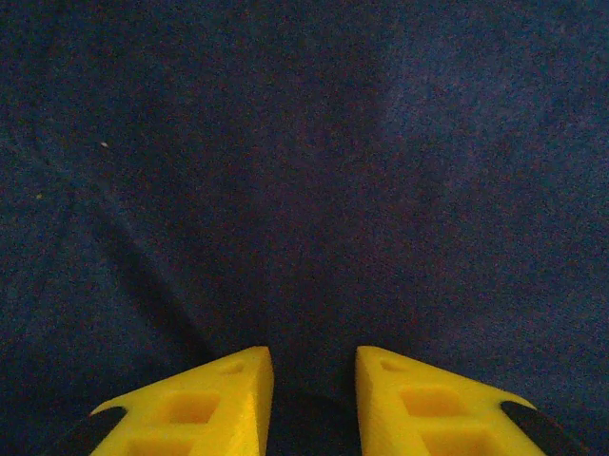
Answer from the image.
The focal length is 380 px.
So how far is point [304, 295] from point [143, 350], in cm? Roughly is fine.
4 centimeters
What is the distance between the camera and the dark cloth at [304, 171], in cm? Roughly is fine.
8 centimeters
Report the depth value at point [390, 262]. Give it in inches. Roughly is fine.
3 inches
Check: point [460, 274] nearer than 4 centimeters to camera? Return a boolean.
false
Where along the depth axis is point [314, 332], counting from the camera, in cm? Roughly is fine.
9 centimeters
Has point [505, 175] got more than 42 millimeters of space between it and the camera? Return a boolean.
true
